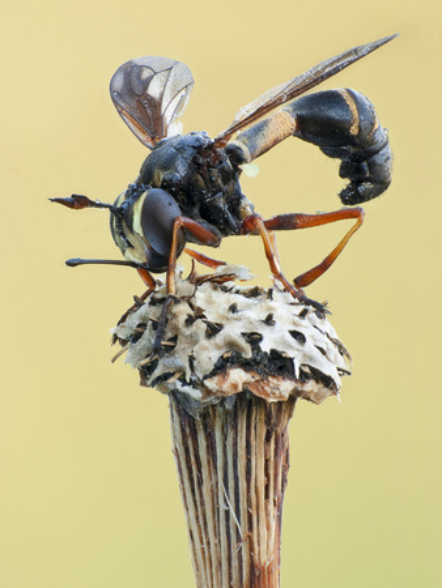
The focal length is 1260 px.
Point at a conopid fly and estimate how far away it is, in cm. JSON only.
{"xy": [215, 166], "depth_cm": 4.3}
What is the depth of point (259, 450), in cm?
3.9
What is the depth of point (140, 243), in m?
0.041
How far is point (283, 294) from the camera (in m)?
0.040
